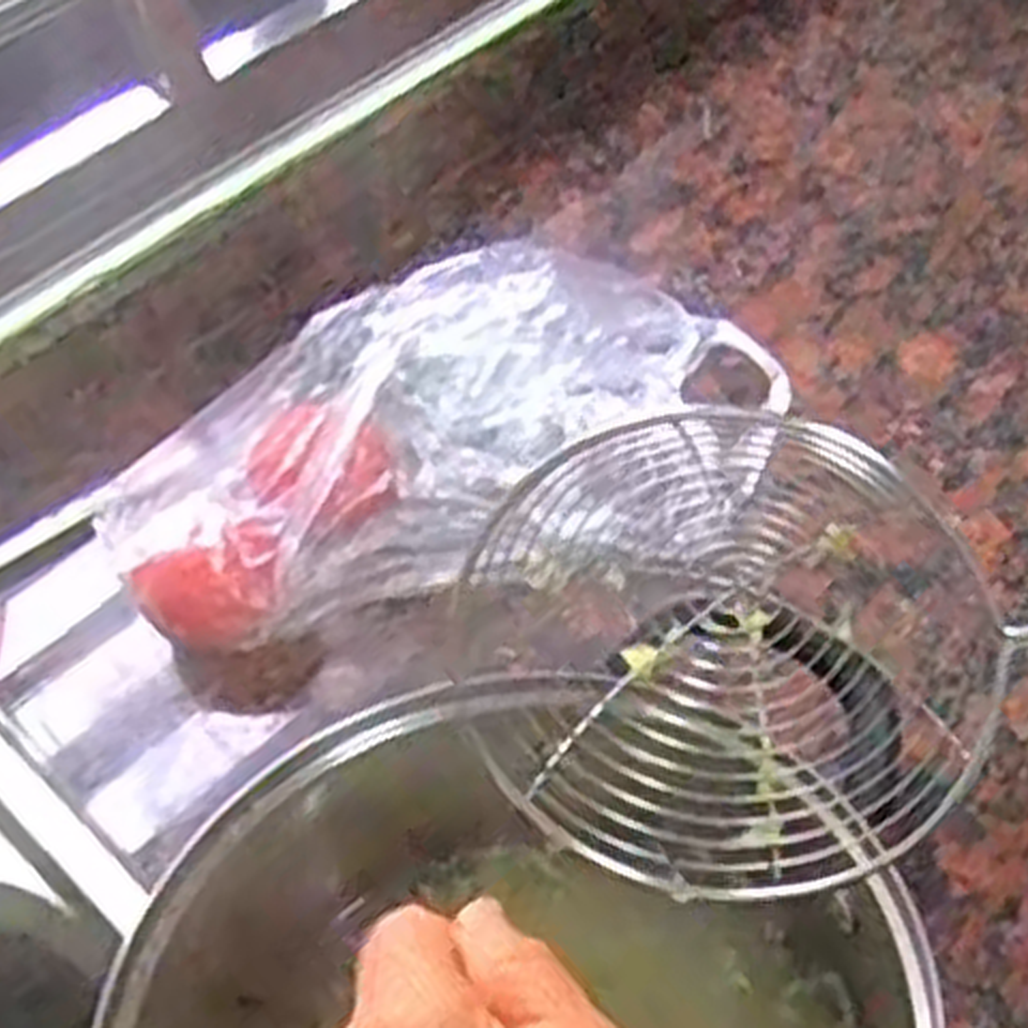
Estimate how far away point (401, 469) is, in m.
0.56
